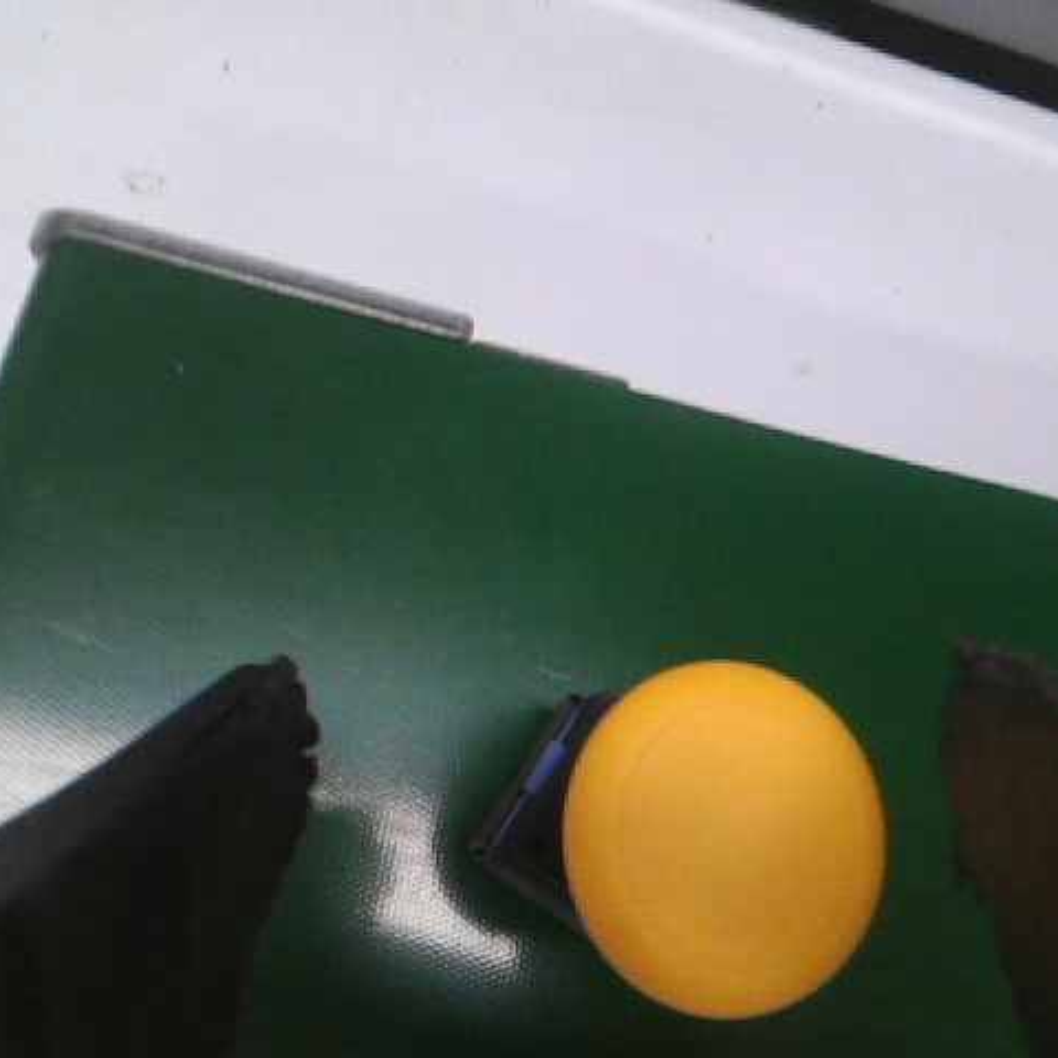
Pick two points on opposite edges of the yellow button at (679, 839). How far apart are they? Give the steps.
Real size ≈ 3.9 cm
Opposite edges: (565, 839), (884, 839)
Size in pixels = 884 − 565 = 319 px
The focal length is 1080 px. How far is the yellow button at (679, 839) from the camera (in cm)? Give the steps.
Depth = focal length × real size / size in pixels = 1080 × 3.9 / 319 = 13.2 cm
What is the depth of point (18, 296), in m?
0.26
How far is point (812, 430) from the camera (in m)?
0.30
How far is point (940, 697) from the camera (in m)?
0.21
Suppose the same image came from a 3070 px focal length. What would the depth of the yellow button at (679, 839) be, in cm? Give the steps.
Depth = focal length × real size / size in pixels = 3070 × 3.9 / 319 = 37.5 cm
